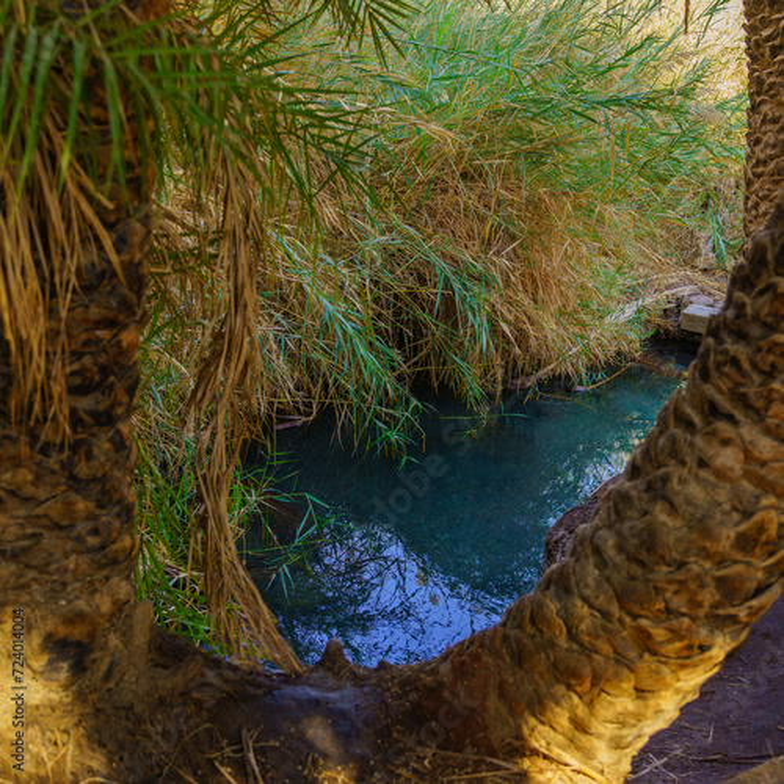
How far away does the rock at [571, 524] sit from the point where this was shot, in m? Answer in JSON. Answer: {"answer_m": 4.64}
